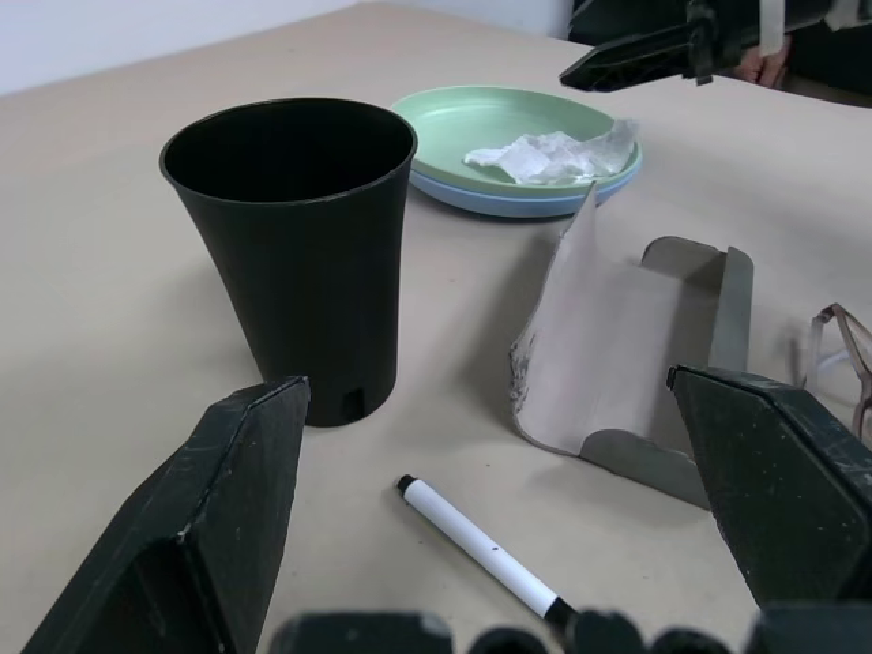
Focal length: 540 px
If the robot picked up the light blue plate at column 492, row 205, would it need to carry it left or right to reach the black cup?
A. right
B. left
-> B
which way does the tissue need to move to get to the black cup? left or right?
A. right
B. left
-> B
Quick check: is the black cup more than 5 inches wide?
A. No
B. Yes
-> A
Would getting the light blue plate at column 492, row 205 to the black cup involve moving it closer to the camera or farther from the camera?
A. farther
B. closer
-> B
